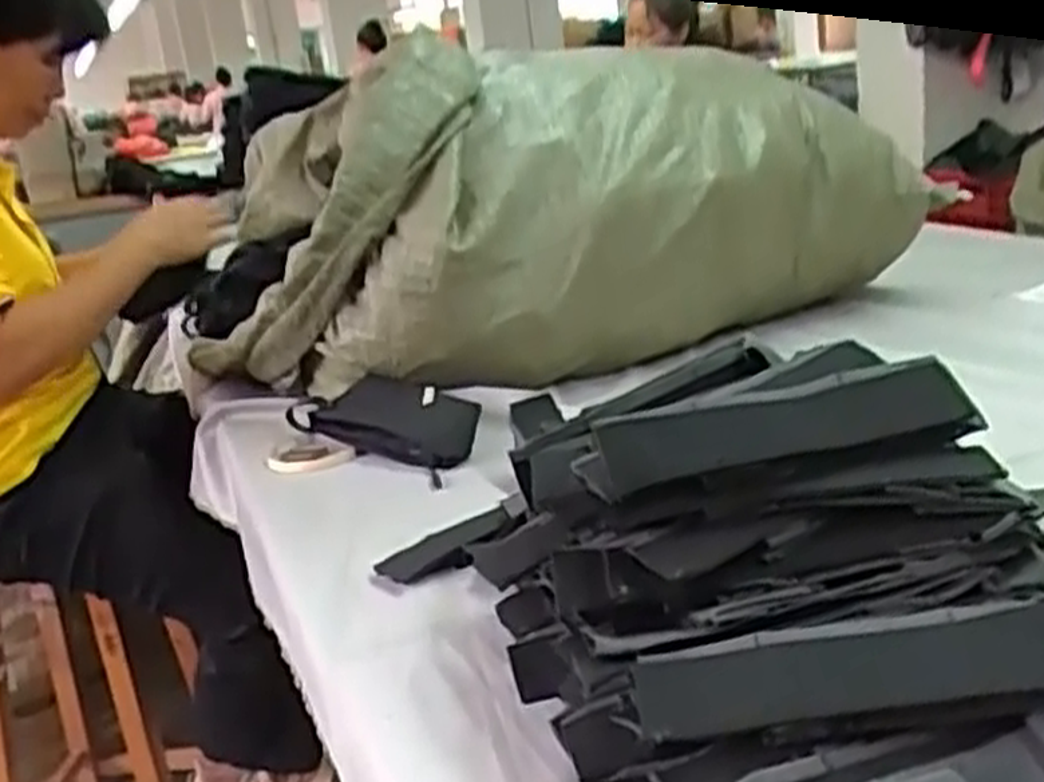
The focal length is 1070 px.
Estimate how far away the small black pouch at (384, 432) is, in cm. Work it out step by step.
Opposite edges: (301, 401), (456, 466)
Actual size ≈ 16.7 cm
Size in the image = √((456 - 301)² + (466 - 401)²) = 168 px
Depth = focal length × actual size / size in the image = 1070 × 16.7 / 168 = 106.4 cm
